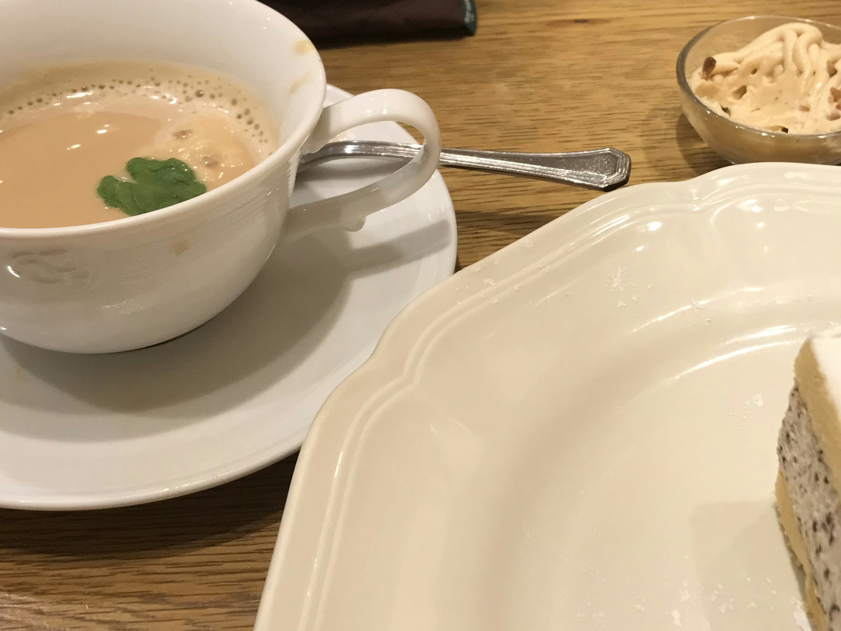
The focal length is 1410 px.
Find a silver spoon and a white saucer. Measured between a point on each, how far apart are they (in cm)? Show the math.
Silver spoon: pixel (496, 162), depth: about 34.7 cm
White saucer: pixel (95, 402), depth: about 28.9 cm
Difference in the image plane: about 9.6 cm
Depth difference = 34.7 - 28.9 = 5.8 cm
Straight-line distance = sqrt(difference in the image plane^2 + depth difference^2) = sqrt(9.6^2 + 5.8^2) = 11.2 cm
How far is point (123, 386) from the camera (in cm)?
29.3
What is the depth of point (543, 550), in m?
0.279
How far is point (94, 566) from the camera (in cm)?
27.2
